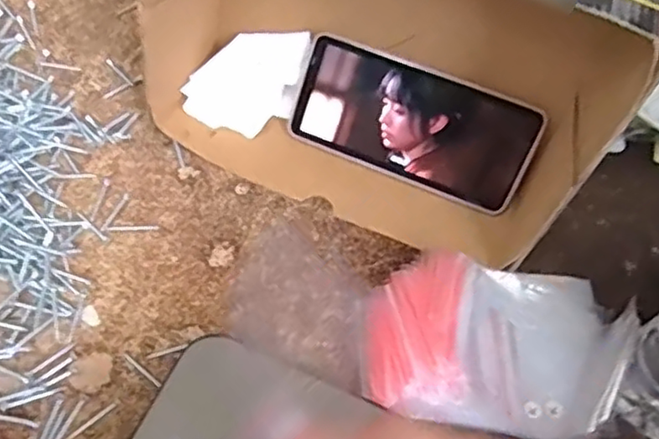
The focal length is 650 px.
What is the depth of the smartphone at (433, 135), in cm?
45.0
